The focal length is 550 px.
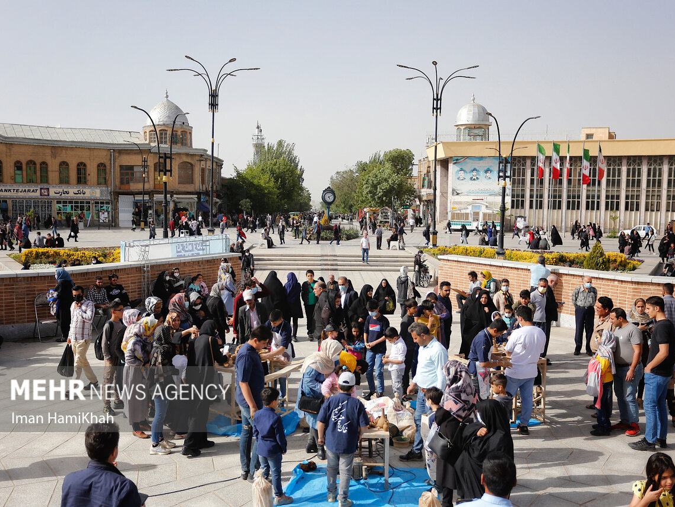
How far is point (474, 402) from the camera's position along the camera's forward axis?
17.1 ft

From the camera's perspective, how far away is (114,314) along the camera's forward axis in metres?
7.46

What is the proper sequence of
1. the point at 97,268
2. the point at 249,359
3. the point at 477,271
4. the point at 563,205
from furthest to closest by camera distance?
the point at 563,205 → the point at 477,271 → the point at 97,268 → the point at 249,359

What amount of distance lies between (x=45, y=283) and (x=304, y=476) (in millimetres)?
8838

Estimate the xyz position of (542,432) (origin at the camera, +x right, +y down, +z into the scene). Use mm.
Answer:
(2725, 2369, 7185)

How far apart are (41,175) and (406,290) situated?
149 ft

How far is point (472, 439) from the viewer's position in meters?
4.68

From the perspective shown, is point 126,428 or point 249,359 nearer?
point 249,359

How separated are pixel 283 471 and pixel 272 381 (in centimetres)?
173

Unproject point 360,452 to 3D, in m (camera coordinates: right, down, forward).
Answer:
(0.26, 2.23, 6.15)

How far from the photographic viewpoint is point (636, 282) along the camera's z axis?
12050 millimetres

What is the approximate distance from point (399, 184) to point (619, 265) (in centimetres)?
4417

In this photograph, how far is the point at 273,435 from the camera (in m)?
5.29

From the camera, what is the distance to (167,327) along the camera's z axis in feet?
22.2

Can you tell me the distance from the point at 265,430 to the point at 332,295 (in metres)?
5.11

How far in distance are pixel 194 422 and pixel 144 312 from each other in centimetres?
230

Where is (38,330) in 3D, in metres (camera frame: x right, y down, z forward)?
(-6.44, 1.65, 11.94)

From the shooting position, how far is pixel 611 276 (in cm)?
1248

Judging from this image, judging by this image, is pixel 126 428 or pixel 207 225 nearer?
pixel 126 428

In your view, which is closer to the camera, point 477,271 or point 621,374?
point 621,374

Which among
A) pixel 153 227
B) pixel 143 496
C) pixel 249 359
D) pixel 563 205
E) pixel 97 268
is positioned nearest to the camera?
pixel 143 496

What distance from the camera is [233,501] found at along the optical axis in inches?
216

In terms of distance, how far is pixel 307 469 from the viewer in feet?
20.2
